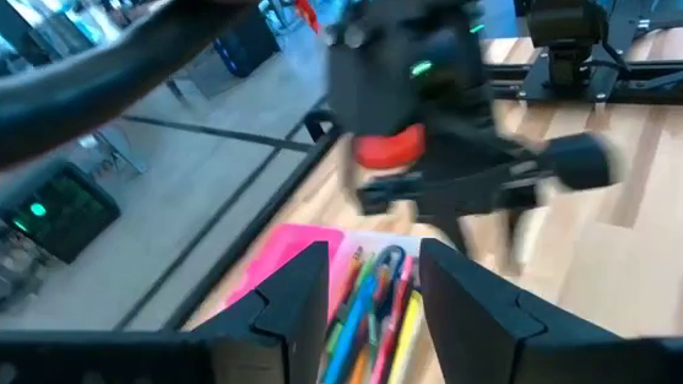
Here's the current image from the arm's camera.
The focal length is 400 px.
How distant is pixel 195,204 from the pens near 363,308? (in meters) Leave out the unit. 2.21
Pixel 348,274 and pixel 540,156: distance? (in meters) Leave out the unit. 0.32
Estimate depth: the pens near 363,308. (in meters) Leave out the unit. 0.47
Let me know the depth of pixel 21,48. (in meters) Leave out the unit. 3.31
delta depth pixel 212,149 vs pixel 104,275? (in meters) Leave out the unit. 0.55
